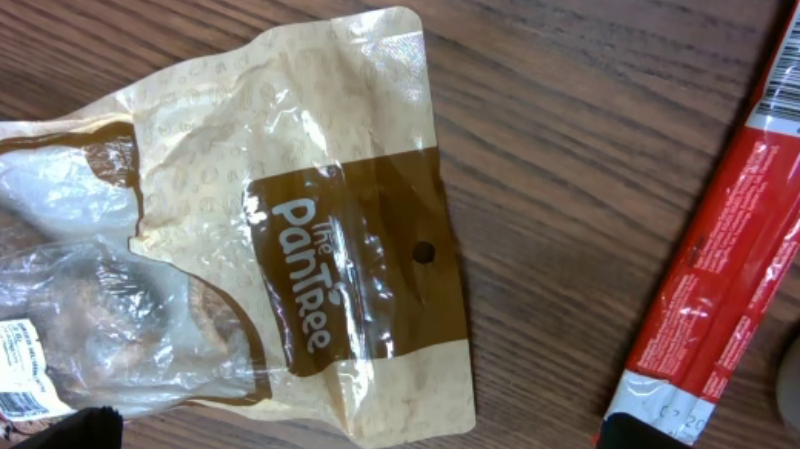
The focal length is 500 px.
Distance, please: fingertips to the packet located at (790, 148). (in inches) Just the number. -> 6
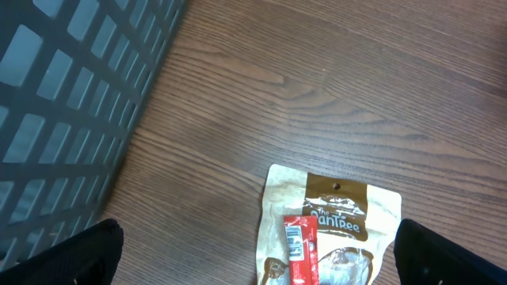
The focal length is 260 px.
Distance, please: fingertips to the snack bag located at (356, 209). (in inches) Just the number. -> 9
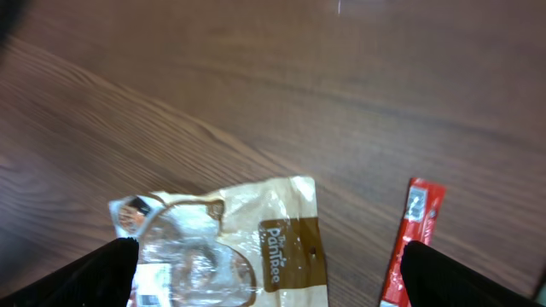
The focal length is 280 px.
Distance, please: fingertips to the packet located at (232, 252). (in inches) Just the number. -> 8
